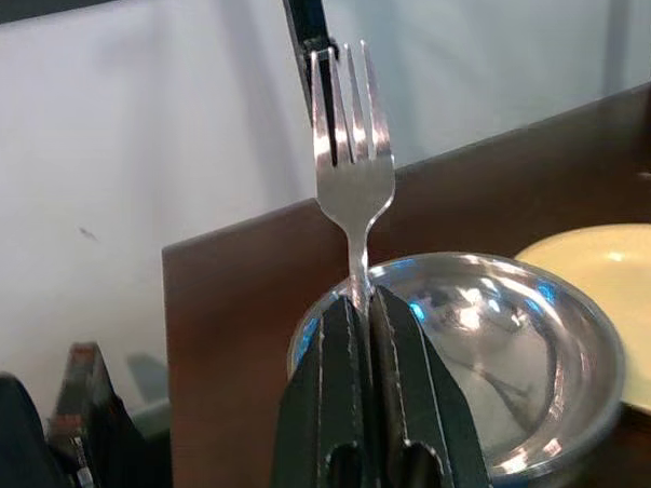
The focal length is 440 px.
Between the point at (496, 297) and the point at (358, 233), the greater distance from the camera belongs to the point at (496, 297).
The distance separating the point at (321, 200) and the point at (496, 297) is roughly 0.18 metres.
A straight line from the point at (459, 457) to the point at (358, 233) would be 0.06 metres long.
